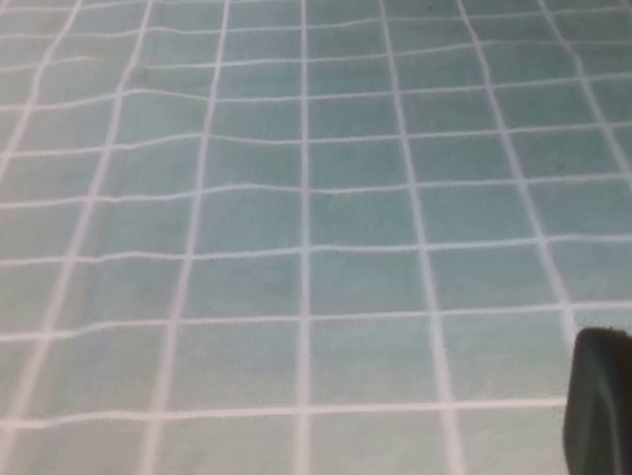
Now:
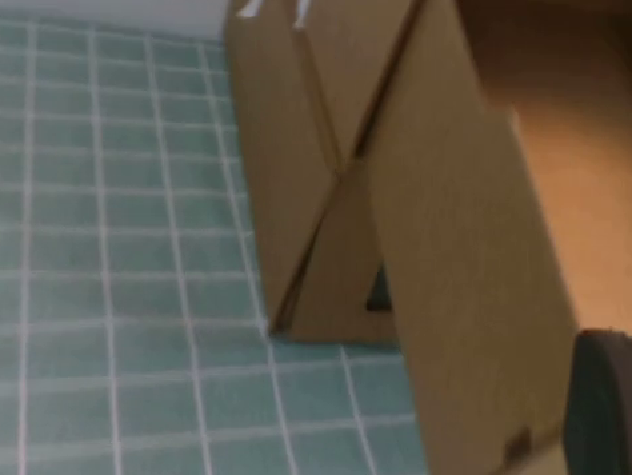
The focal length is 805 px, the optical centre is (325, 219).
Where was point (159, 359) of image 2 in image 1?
[537, 70]
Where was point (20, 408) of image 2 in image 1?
[397, 107]
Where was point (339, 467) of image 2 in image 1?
out of view
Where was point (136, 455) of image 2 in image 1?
[529, 138]
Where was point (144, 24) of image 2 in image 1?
out of view
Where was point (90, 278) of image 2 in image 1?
[449, 19]
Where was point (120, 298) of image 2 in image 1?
[484, 30]
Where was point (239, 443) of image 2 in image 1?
out of view
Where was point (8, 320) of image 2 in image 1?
[374, 50]
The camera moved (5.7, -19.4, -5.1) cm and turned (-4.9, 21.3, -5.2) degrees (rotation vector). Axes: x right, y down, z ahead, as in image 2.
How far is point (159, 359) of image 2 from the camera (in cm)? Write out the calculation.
Same point in image 1: (537, 70)
Lens distortion: small
With the camera's turn undone = (537, 70) rotated by (4.9, -21.3, 5.2) degrees = (250, 9)
Parallax in y = 9 - 359 = -350 px
Pixels from centre = 9 - 219 = -210 px
Depth = (focal length * move down - pixels from centre * move ahead) / parallax = (805 * (-19.4) - (-210) * (-5.1)) / (-350) = (-15617 - 1071) / (-350) = -16688 / (-350) = 47.7 cm
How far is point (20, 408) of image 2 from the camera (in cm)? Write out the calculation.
Same point in image 1: (397, 107)
Lens distortion: small
With the camera's turn undone = (397, 107) rotated by (4.9, -21.3, 5.2) degrees = (104, 23)
Parallax in y = 23 - 408 = -385 px
Pixels from centre = 23 - 219 = -196 px
Depth = (focal length * move down - pixels from centre * move ahead) / parallax = (805 * (-19.4) - (-196) * (-5.1)) / (-385) = (-15617 - 999.6) / (-385) = -16616.6 / (-385) = 43.2 cm
